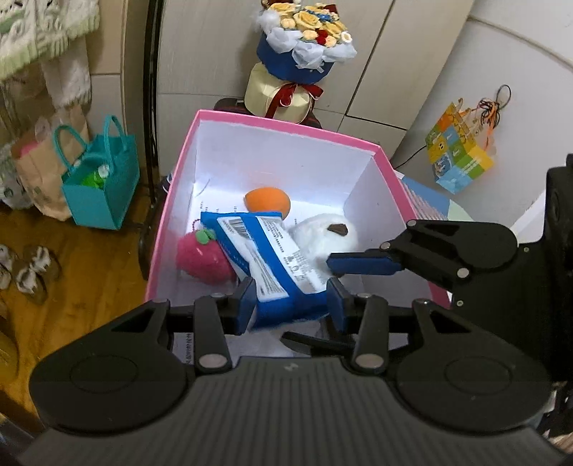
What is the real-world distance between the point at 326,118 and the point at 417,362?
1029mm

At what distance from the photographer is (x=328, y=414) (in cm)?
4.3

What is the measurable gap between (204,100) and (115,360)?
922 mm

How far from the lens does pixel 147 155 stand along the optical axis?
0.703 m

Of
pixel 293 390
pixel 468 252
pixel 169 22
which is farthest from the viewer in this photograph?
pixel 169 22

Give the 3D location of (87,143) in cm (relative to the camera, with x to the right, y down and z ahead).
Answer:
(-73.9, -28.5, 74.2)

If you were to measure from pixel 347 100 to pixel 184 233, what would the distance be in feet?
2.909

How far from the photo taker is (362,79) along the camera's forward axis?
863 millimetres

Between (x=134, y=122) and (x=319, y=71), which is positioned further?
(x=134, y=122)

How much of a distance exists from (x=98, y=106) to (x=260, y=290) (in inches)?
43.25

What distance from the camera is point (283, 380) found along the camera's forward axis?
0.052 meters

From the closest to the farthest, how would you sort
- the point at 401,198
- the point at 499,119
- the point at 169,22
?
the point at 401,198 → the point at 169,22 → the point at 499,119

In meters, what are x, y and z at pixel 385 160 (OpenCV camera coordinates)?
(0.105, -0.067, 0.276)

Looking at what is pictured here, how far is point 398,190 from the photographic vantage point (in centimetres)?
25.2

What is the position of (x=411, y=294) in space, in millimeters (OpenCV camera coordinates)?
(108, 65, 214)

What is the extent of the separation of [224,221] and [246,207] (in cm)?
8.6

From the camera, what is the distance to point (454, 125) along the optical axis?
0.736 meters

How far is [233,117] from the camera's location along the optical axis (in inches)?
9.67

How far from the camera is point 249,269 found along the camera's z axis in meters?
0.193

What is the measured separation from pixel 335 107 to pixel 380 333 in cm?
100.3

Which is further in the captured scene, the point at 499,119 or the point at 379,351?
the point at 499,119

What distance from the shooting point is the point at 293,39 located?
1.574 ft

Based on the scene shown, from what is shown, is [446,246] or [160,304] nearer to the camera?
[160,304]
